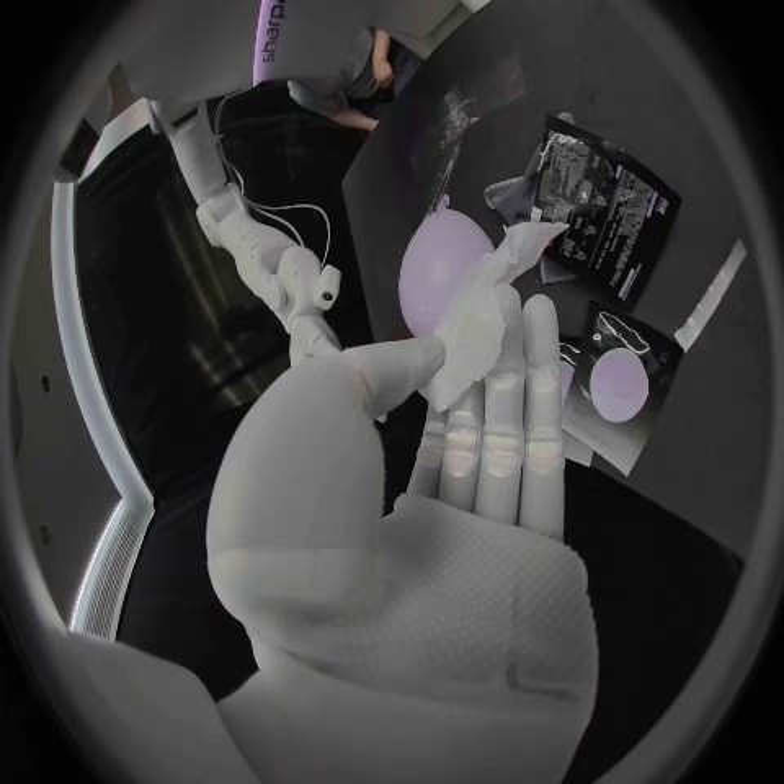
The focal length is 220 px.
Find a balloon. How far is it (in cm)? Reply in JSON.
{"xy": [438, 270], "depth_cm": 25.2}
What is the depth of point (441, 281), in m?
0.252
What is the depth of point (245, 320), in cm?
98.0
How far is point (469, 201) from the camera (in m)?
0.308
